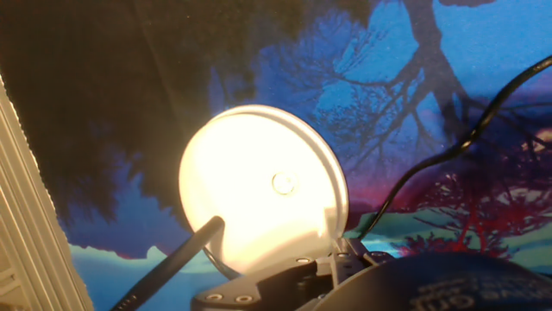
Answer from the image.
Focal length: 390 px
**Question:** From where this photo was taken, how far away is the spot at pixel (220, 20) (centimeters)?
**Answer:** From the viewpoint of this photo, the spot at pixel (220, 20) is 29.5 cm away.

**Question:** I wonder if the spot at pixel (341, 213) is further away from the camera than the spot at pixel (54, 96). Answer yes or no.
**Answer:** no

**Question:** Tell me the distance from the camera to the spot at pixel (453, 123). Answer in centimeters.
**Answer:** From the lens, the spot at pixel (453, 123) is about 24.8 cm away.

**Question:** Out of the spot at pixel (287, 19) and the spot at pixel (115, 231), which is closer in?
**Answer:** Comparing the spot at pixel (287, 19) with the spot at pixel (115, 231), the nearer to the camera is the spot at pixel (287, 19).

